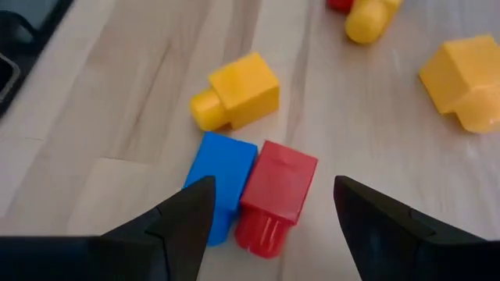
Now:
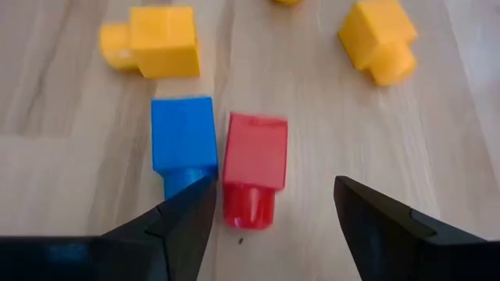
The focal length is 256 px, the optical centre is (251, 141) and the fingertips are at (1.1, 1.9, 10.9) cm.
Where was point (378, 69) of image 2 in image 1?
[467, 116]
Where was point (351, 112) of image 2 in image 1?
[432, 160]
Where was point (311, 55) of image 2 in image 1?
[387, 96]
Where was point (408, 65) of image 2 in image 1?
out of view
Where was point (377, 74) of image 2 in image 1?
[466, 121]
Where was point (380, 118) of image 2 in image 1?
[467, 167]
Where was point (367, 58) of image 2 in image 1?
[454, 102]
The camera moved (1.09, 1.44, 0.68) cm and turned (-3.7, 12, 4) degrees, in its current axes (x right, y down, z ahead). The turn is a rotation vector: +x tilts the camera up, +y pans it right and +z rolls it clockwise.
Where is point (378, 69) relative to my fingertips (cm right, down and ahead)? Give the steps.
Same point in image 1: (467, 116)
Lens distortion: small
Without the rotation = (467, 116) rotated by (3.7, -12, -4) degrees = (387, 92)
Shift in y = 92 - 69 = 23 px
Pixels from centre = 92 - 141 = -49 px
Depth = (focal length · move down - pixels from centre · move ahead) / shift = (256 · 1.44 - (-49) · 0.68) / 23 = (368.64 - (-33.32)) / 23 = 401.96 / 23 = 17.5 cm
Right of the camera = (x - centre x) · depth / focal length = (378 - 251) · 17.5 / 256 = 8.7 cm
Down from the camera = (y - centre y) · depth / focal length = (69 - 141) · 17.5 / 256 = -4.9 cm
Offset = (right, down, depth) - fingertips = (8.7, -4.9, 17.5) - (1.1, 1.9, 10.9) = (7.6, -6.8, 6.6) cm
Would closing now pinch that exact spot? no
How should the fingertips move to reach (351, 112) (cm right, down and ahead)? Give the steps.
Same point in image 1: (432, 160)
Lens distortion: small
Without the rotation = (432, 160) rotated by (3.7, -12, -4) degrees = (361, 133)
Shift in y = 133 - 112 = 21 px
Pixels from centre = 133 - 141 = -8 px
Depth = (focal length · move down - pixels from centre · move ahead) / shift = (256 · 1.44 - (-8) · 0.68) / 21 = (368.64 - (-5.44)) / 21 = 374.08 / 21 = 17.8 cm
Right of the camera = (x - centre x) · depth / focal length = (351 - 251) · 17.8 / 256 = 7.0 cm
Down from the camera = (y - centre y) · depth / focal length = (112 - 141) · 17.8 / 256 = -2.0 cm
Offset = (right, down, depth) - fingertips = (7.0, -2.0, 17.8) - (1.1, 1.9, 10.9) = (5.9, -3.9, 6.9) cm
Would closing now pinch that exact spot? no
